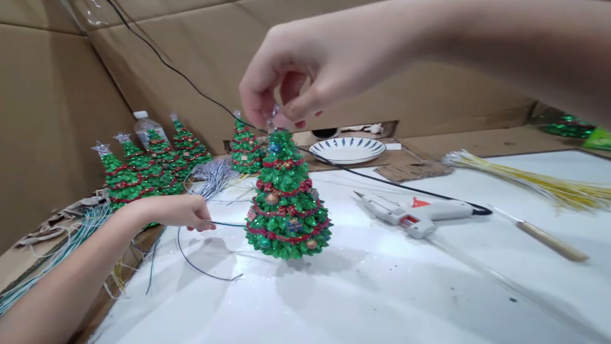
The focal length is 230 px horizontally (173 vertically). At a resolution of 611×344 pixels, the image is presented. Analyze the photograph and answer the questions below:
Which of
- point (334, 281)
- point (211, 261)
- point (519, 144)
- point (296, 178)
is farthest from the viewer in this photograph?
point (519, 144)

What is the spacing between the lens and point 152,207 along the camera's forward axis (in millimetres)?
228

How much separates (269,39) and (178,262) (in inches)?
14.25

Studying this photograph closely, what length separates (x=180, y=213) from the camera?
0.847 ft

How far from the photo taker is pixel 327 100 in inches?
5.55

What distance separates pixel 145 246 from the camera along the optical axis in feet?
1.075

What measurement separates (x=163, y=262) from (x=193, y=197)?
5.78 inches

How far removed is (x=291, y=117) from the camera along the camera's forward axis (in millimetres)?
169

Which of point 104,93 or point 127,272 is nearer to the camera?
point 127,272

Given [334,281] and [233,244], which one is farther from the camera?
[233,244]

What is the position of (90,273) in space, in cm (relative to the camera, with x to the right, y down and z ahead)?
(-21.2, 13.5, 18.8)

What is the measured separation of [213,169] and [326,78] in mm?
486

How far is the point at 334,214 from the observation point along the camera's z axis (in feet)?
1.325

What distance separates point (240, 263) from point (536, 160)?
710 millimetres

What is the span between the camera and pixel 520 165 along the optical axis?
610mm

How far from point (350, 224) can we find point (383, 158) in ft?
0.960

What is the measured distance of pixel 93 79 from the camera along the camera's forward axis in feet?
1.535

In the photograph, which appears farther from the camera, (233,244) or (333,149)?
(333,149)

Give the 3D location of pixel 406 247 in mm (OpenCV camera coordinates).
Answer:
(130, 132, 326)

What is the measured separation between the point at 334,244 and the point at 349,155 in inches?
13.66

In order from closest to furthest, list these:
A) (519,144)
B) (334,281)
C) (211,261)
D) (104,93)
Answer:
1. (334,281)
2. (211,261)
3. (104,93)
4. (519,144)

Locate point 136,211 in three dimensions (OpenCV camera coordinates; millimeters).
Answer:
(-181, 56, 218)

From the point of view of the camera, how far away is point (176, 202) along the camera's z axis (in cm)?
25.4
